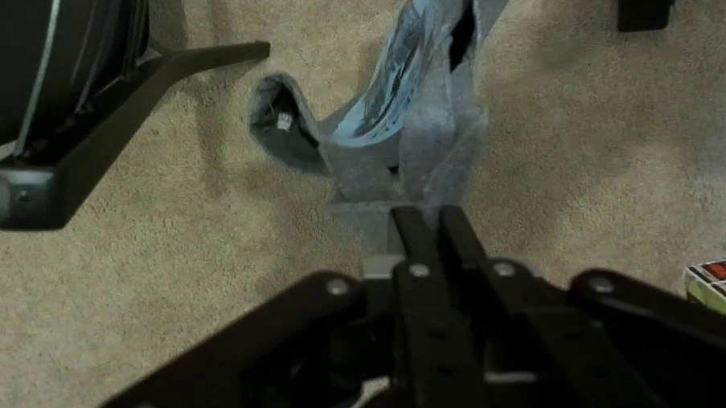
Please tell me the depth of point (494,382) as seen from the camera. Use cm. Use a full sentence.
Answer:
Looking through the camera, point (494,382) is about 9.7 centimetres away.
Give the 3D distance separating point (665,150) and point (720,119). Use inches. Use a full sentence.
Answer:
In the real scene, point (665,150) and point (720,119) are separated by 4.2 inches, point to point.
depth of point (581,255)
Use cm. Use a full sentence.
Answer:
Point (581,255) appears at a camera distance of 121.4 centimetres.
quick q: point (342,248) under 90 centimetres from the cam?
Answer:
nope
